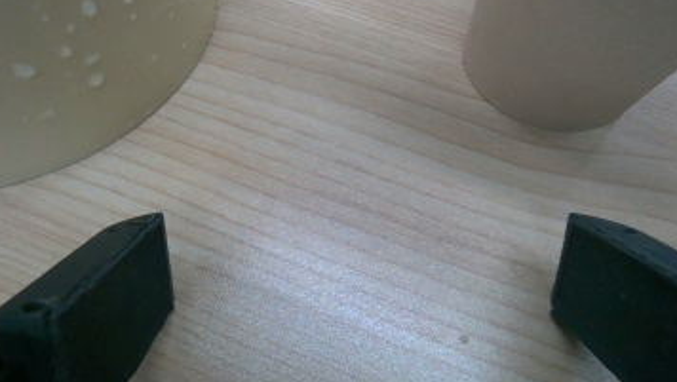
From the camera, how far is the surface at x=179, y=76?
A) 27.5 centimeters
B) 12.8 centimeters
B
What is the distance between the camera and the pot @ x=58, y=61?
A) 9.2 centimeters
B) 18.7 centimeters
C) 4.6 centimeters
A
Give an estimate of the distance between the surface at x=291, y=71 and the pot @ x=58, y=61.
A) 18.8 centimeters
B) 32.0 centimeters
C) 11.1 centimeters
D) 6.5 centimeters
D
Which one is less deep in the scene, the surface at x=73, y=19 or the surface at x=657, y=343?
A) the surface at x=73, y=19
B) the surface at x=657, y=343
B
